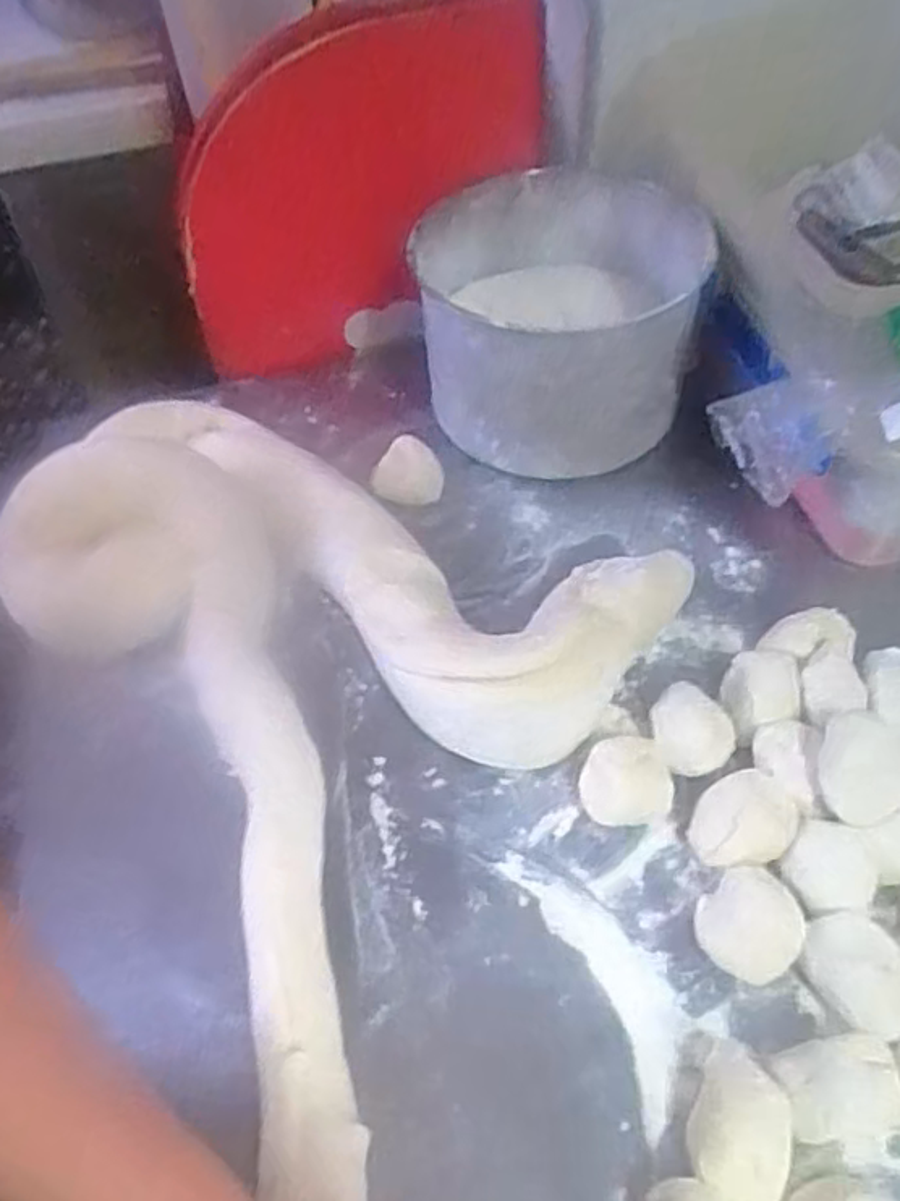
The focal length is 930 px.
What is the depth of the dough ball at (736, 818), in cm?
50.3
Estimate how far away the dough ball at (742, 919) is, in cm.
48.2
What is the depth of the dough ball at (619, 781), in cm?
52.9
